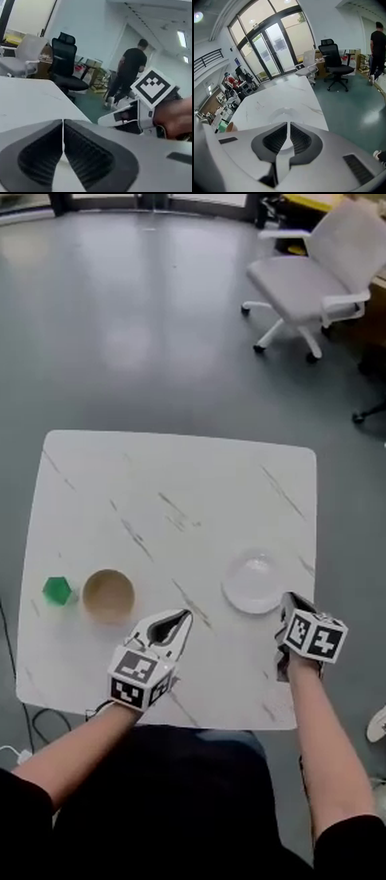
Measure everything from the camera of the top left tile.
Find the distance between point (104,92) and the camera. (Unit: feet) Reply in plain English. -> The distance between the camera and point (104,92) comes out to 12.9 ft.
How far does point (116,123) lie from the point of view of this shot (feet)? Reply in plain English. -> The estimated depth of point (116,123) from the camera is 0.9 ft.
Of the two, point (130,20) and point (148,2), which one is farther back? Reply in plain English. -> Of point (130,20) and point (148,2), the one sitting further away is point (130,20).
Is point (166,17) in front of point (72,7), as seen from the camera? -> No.
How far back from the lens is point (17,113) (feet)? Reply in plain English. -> In this image, the depth of point (17,113) is roughly 1.0 ft.
